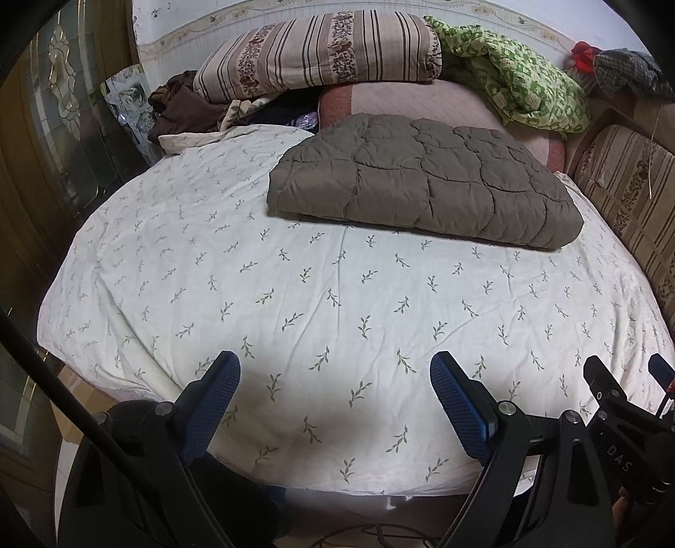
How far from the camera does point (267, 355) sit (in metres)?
0.24

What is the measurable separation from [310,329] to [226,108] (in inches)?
28.28

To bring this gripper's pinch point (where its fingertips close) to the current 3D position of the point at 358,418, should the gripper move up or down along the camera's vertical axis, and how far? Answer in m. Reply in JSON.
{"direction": "down", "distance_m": 0.084}

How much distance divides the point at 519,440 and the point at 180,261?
1.306ft

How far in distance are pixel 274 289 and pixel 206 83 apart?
768 mm

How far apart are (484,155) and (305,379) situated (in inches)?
16.81

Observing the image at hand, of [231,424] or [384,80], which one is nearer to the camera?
[231,424]

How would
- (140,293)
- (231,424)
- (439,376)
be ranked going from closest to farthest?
(439,376), (231,424), (140,293)

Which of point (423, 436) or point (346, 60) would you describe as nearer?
point (423, 436)

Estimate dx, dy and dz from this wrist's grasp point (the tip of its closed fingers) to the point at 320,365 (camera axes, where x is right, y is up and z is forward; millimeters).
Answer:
(-14, -43, 104)

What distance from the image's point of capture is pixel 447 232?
0.34 m

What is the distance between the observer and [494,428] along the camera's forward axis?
0.06 meters

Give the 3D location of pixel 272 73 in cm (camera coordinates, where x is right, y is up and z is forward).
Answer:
(-18.1, 59.7, 54.8)

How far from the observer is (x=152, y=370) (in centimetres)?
20.7

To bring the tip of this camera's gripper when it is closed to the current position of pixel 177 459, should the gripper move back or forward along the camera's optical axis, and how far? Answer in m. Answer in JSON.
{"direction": "back", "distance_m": 0.084}

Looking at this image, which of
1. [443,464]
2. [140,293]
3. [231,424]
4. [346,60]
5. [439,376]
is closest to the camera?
[439,376]

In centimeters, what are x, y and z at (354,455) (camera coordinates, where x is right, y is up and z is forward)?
(1.6, -14.8, 18.6)

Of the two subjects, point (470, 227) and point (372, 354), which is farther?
point (470, 227)

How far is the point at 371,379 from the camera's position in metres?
0.22

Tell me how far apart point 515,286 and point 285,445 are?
334 mm

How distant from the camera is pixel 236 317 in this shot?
271 mm

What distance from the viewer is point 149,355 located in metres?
0.23

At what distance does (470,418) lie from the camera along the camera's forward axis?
0.07 m

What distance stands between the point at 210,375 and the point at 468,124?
785 millimetres

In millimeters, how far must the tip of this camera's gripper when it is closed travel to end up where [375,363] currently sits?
117

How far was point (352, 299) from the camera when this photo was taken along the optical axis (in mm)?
286

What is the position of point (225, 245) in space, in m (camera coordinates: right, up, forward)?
(-0.159, 0.053, 0.349)
